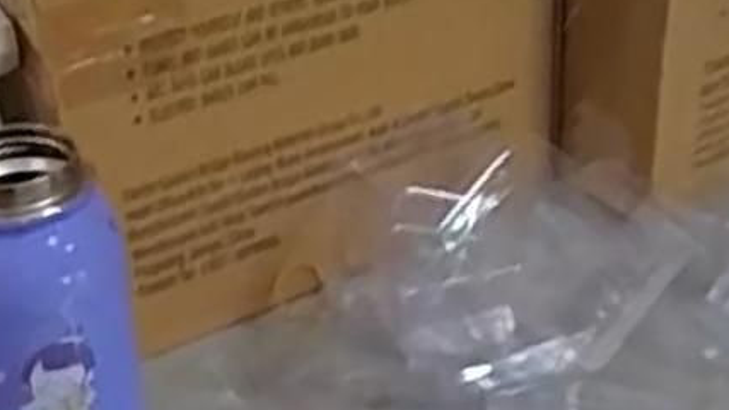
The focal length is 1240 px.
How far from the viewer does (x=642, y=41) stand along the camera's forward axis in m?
0.634

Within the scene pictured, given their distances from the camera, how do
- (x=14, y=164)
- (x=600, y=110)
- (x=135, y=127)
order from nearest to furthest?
(x=14, y=164)
(x=135, y=127)
(x=600, y=110)

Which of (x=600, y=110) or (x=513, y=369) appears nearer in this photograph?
(x=513, y=369)

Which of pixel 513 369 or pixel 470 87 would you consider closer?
pixel 513 369

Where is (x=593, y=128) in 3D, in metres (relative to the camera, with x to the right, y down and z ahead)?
(0.127, -0.042, 0.690)

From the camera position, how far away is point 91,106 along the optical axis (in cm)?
53.0

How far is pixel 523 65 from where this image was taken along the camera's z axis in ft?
2.193

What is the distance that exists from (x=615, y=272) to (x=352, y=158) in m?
0.141

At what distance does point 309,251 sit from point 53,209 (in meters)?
0.196

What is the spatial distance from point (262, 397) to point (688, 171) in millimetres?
267

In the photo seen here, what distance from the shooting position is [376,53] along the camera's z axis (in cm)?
60.9

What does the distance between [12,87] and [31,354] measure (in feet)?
0.452

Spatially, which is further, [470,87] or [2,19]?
[470,87]

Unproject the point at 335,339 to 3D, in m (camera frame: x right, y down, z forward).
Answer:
(-0.014, 0.064, 0.594)

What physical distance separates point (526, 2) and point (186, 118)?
0.657ft

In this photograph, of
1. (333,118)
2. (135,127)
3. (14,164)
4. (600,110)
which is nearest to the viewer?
(14,164)

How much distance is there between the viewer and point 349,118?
2.018 feet

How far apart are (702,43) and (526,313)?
0.170 metres

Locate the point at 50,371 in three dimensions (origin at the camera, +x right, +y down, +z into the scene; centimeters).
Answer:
(-11.9, 6.3, 47.3)

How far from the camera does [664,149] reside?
652mm

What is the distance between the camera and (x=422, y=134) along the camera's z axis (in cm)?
64.4

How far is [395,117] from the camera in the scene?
63.2cm

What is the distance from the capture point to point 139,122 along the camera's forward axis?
1.791 ft
